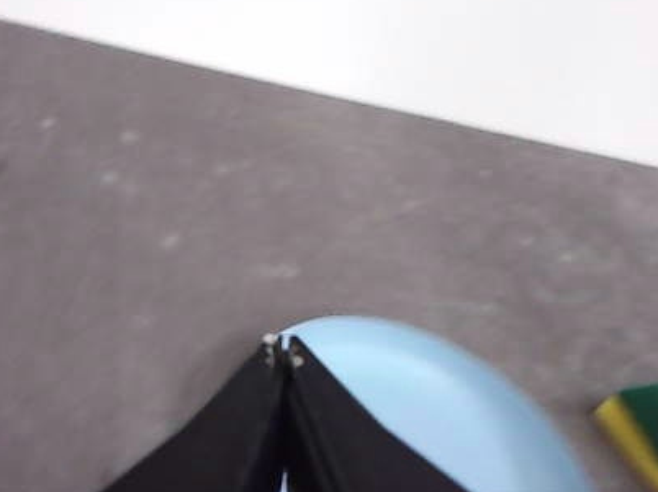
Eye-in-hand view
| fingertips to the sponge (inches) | 17.1 |
